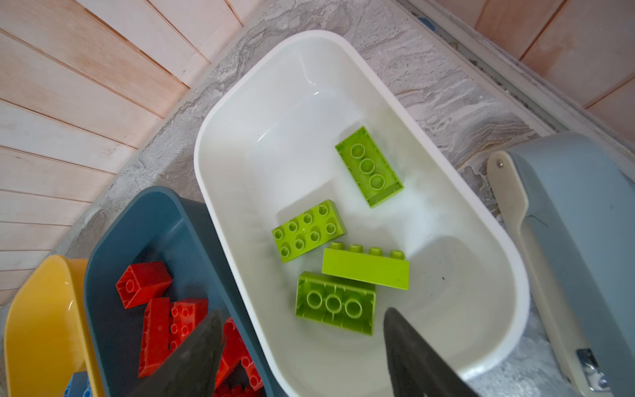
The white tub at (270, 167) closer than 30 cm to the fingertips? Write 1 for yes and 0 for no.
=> 1
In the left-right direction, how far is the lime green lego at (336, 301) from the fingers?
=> Right by 2.9 cm
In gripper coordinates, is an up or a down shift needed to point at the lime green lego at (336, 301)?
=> Down
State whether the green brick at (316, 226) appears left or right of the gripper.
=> Right
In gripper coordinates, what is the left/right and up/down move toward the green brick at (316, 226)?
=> Right by 1.5 cm / down by 2.6 cm
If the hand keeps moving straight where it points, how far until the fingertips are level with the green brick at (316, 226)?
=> 10.4 cm
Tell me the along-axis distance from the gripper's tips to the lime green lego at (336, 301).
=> 6.0 cm
